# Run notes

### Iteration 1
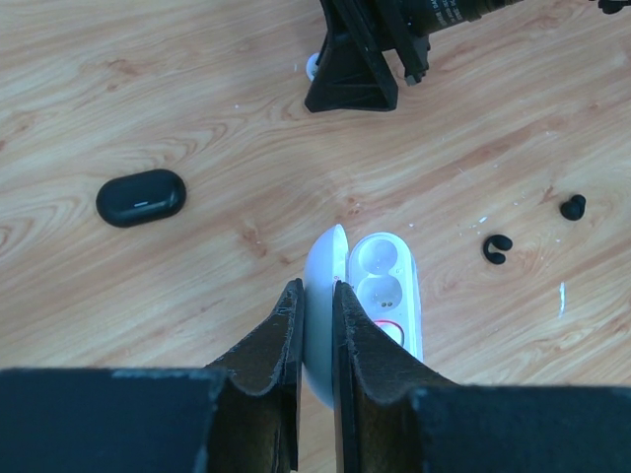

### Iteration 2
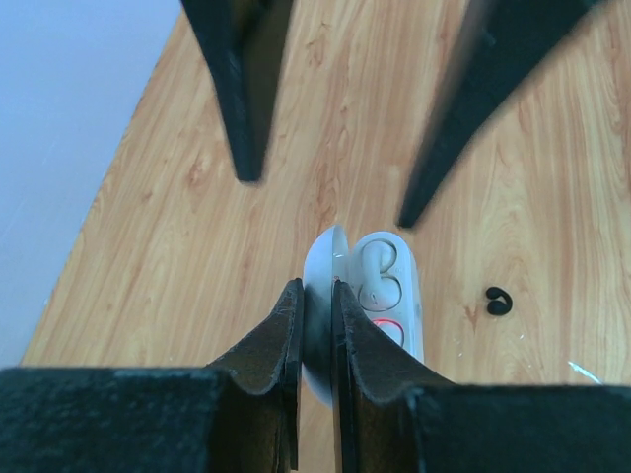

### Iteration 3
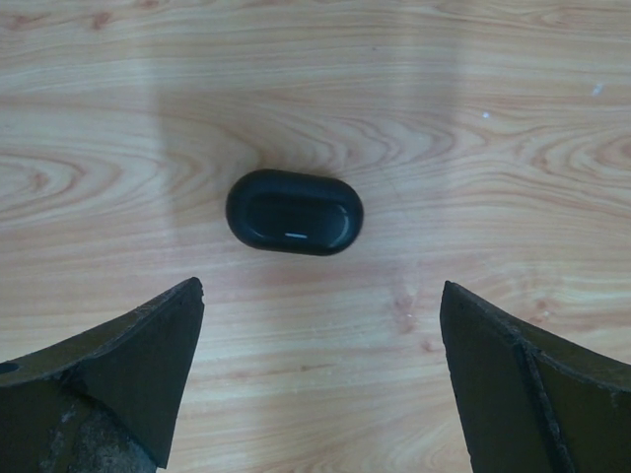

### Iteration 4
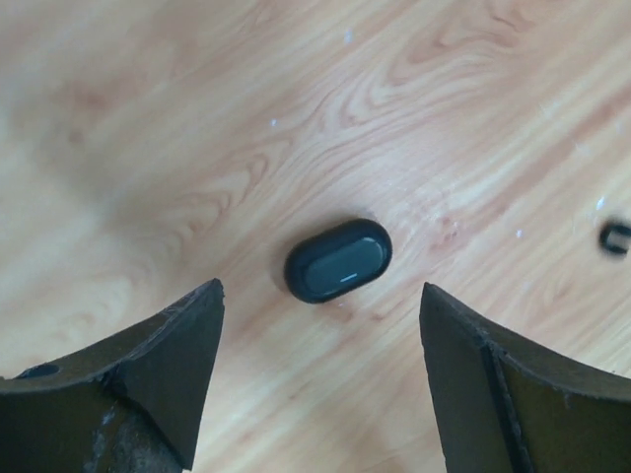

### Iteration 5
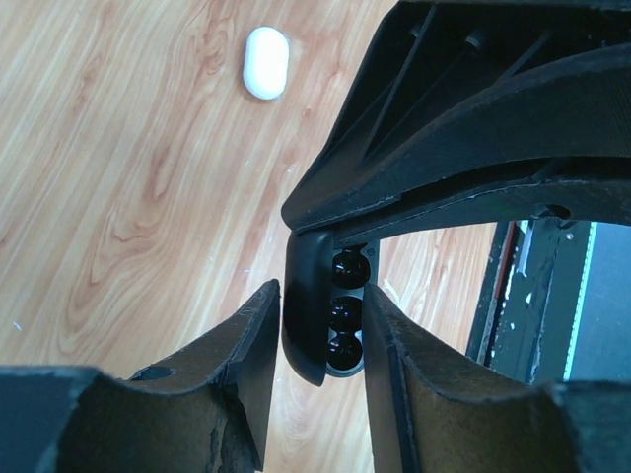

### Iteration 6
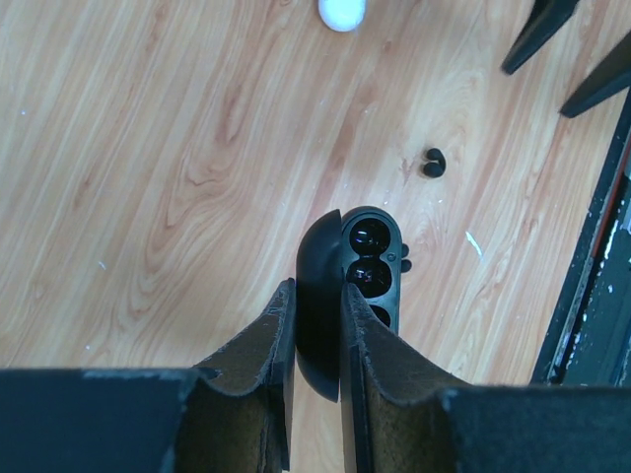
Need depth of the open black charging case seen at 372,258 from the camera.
5.8 inches
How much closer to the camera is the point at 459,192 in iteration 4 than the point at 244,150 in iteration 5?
4.8 inches
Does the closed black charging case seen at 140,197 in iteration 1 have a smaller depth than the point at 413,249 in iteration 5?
Yes
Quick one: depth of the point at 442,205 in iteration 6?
15.6 inches
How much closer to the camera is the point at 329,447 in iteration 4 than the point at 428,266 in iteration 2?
4.8 inches
